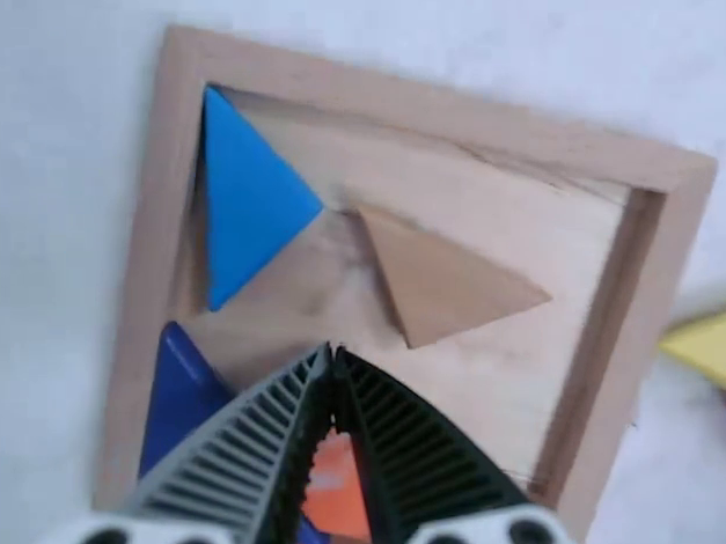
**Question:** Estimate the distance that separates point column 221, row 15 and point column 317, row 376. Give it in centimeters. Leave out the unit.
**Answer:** 7.9

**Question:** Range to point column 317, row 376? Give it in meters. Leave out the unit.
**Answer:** 0.111

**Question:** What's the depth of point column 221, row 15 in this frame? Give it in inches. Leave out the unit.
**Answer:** 4.3

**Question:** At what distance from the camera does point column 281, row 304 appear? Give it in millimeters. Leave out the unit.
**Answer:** 121

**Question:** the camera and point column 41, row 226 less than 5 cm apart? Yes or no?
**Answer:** No

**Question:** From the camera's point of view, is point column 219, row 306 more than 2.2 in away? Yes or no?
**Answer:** Yes

